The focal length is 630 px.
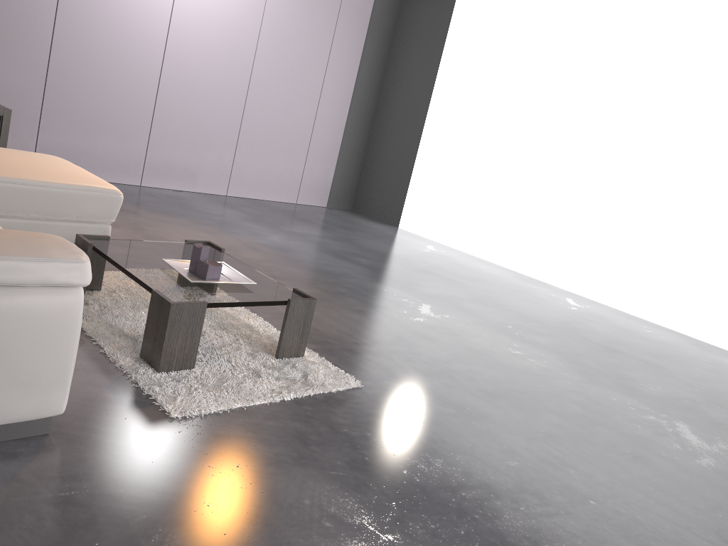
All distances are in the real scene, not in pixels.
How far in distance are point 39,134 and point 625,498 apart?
207 inches

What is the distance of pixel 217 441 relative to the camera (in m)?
1.96

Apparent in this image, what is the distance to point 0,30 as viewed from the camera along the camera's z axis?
16.5 feet

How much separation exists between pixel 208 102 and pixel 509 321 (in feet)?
12.7

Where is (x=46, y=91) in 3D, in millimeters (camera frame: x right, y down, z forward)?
(-2719, -1289, 5393)

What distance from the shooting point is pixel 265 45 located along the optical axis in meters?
6.74

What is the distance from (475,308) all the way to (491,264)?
7.27 ft

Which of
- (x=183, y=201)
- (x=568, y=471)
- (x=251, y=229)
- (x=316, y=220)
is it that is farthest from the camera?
(x=316, y=220)

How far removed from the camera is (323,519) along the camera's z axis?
170 centimetres

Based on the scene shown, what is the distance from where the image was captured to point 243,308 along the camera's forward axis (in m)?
3.26

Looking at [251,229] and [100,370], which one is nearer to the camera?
[100,370]

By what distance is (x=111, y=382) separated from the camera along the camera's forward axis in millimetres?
2168

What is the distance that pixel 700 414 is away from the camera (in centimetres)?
338

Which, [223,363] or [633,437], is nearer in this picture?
[223,363]

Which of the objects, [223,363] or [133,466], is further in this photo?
[223,363]

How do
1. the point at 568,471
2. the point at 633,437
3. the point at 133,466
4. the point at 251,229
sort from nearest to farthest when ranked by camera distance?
the point at 133,466 → the point at 568,471 → the point at 633,437 → the point at 251,229

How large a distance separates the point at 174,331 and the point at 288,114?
17.2ft

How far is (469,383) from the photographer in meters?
3.00

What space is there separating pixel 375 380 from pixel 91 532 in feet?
4.82

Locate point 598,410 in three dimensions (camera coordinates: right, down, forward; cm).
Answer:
(114, 82, 306)

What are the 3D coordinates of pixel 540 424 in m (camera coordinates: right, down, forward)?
(0.76, 0.79, 2.71)

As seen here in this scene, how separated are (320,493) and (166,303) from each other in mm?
891

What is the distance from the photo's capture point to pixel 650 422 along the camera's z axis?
3067mm
